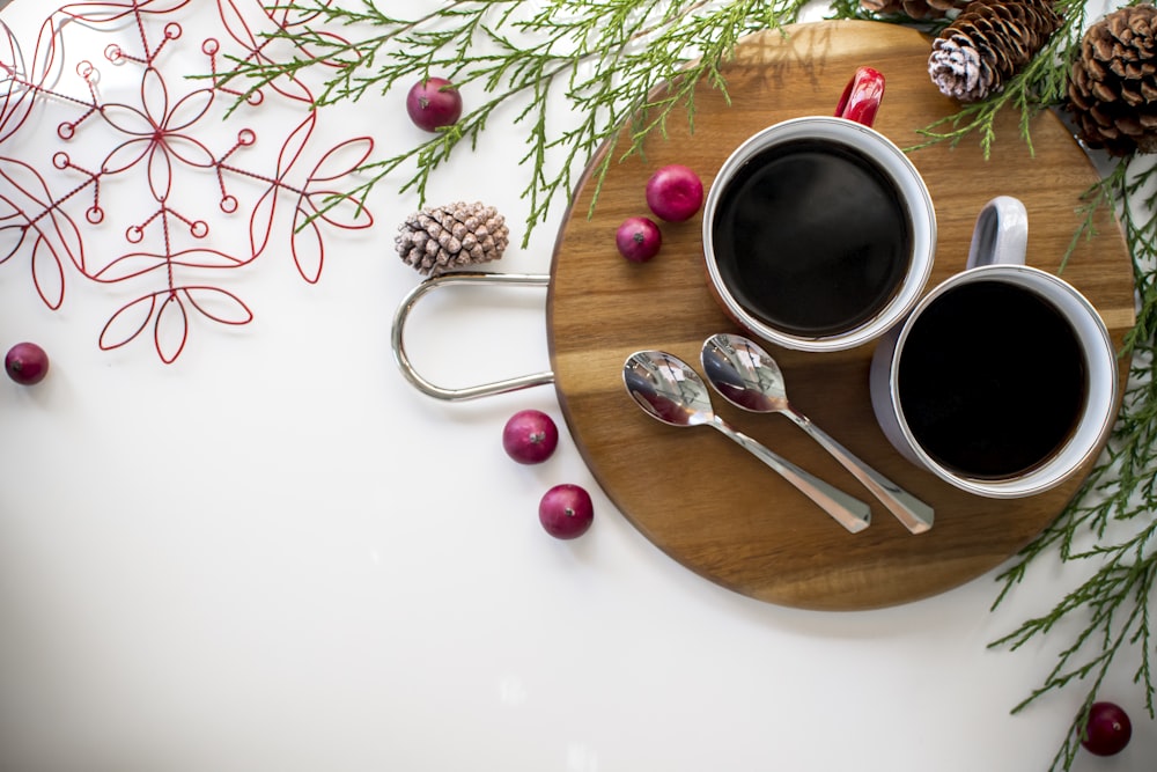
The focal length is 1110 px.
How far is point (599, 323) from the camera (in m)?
0.51
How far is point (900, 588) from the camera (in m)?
0.52
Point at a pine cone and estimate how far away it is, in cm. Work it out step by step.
Position in the image: (451, 237)
Edge pixels: (396, 245), (508, 229)
Apparent size = sqrt((508 - 396)^2 + (245 - 229)^2) = 113 px
Real size: about 5.2 cm
Distance = focal length * real size / apparent size = 1110 * 5.2 / 113 = 51.1 cm
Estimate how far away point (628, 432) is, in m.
0.51
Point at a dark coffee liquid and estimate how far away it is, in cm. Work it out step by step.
Position in the image: (811, 237)
Edge pixels: (728, 184), (894, 291)
Apparent size = sqrt((894 - 728)^2 + (291 - 184)^2) = 197 px
Real size: about 8.5 cm
Distance = focal length * real size / apparent size = 1110 * 8.5 / 197 = 47.9 cm
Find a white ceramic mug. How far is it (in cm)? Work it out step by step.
Position in the image: (1085, 348)
Edge pixels: (997, 198), (1007, 497)
Apparent size = sqrt((1007 - 997)^2 + (497 - 198)^2) = 299 px
Real size: about 12.7 cm
Distance = focal length * real size / apparent size = 1110 * 12.7 / 299 = 47.1 cm
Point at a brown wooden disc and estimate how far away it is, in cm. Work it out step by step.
Position in the image: (825, 387)
Edge pixels: (705, 576), (922, 39)
Apparent size = sqrt((922 - 705)^2 + (576 - 39)^2) = 579 px
Real size: about 27.0 cm
Distance = focal length * real size / apparent size = 1110 * 27.0 / 579 = 51.8 cm
